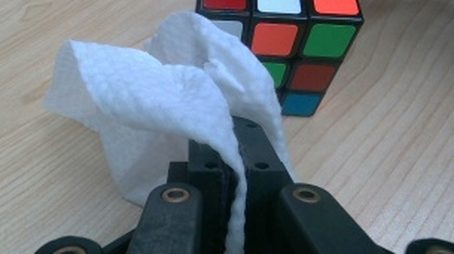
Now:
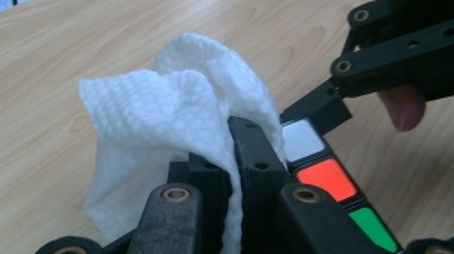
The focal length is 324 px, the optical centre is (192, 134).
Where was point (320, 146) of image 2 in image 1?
moved
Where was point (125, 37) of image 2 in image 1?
out of view
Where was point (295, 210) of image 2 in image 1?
on the gripper
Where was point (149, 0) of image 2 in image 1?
out of view
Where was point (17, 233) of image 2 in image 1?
out of view
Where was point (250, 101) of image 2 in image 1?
moved
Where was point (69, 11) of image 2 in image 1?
out of view
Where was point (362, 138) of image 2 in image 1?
[371, 27]
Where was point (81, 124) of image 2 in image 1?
[33, 12]
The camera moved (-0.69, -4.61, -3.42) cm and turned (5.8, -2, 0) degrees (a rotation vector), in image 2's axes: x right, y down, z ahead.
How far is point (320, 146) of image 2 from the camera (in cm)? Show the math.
Same point in image 1: it moved, so can't triangulate
Depth by eye ≈ 11.3 cm
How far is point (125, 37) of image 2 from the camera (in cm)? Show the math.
Same point in image 1: out of view, so can't triangulate
Depth by eye ≈ 29.9 cm
